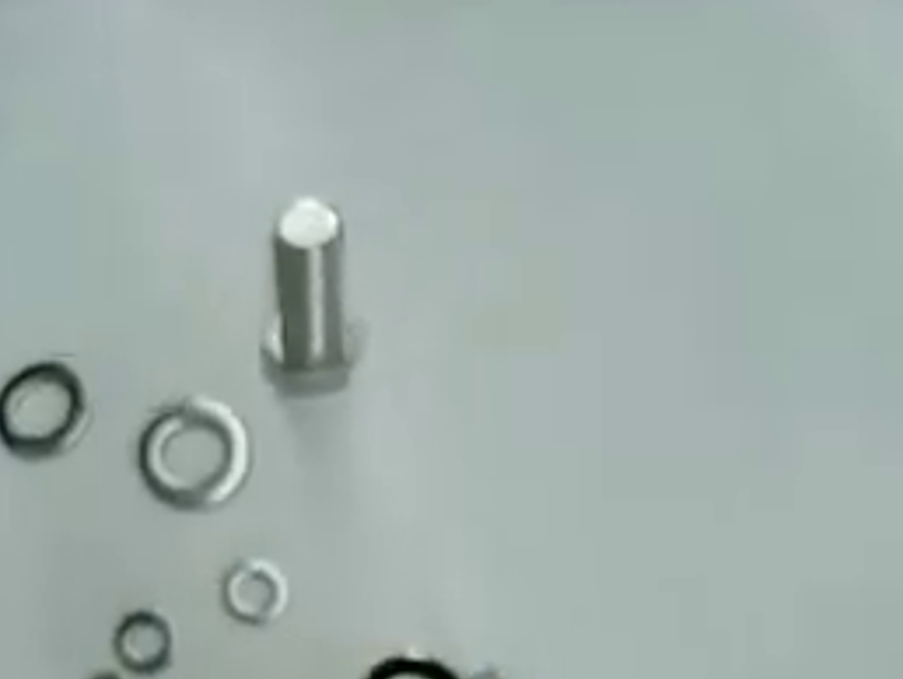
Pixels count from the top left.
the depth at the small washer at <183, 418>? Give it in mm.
234 mm
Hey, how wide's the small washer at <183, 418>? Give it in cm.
3.5 cm
